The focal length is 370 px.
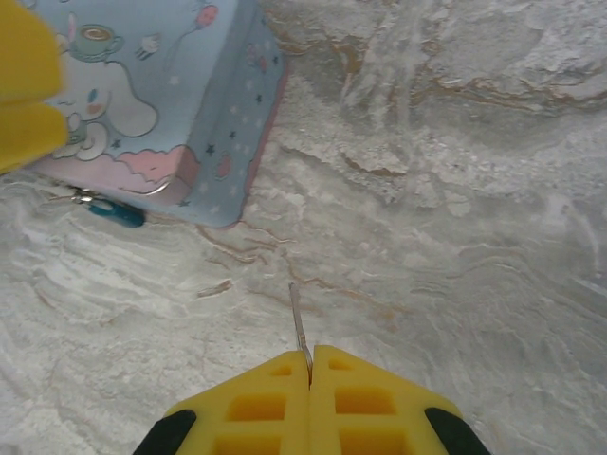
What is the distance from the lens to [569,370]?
0.165m

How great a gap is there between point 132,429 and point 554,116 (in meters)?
0.296

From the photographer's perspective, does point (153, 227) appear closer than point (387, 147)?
No

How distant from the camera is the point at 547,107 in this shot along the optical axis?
7.77 inches

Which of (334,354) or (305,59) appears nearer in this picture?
(334,354)

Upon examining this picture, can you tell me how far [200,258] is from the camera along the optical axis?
0.234 meters

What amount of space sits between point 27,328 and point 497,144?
0.328m

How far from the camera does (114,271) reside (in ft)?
0.820

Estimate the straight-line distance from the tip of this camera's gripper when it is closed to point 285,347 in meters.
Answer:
0.116

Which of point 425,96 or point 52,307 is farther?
point 52,307

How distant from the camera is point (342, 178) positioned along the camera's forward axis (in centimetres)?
22.1

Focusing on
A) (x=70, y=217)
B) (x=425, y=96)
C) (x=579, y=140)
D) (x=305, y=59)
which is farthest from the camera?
(x=70, y=217)

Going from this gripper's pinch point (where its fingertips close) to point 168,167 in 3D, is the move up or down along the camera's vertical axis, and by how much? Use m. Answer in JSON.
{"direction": "up", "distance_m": 0.062}

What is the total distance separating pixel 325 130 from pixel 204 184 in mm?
87

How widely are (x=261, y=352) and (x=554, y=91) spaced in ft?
0.705

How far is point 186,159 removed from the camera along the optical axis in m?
0.168

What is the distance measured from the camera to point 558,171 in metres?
0.188

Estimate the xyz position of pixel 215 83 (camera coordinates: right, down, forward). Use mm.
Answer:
(-43, -68, 175)

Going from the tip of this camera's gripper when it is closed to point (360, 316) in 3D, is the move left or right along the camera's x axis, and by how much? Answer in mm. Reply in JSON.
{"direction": "right", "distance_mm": 29}

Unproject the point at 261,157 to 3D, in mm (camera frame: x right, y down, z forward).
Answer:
(-28, -45, 240)

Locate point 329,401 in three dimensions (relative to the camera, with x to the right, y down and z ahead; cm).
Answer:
(0.4, 3.2, 6.7)

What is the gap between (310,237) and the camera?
0.217 m

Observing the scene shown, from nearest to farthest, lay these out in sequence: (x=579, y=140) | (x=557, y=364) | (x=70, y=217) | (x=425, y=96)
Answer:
(x=557, y=364) → (x=579, y=140) → (x=425, y=96) → (x=70, y=217)

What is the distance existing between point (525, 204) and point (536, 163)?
2.3cm

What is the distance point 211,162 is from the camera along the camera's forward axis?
0.188 m

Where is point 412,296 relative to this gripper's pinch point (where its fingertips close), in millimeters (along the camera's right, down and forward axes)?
(55, 0, 99)

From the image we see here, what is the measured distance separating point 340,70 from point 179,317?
18.7 centimetres
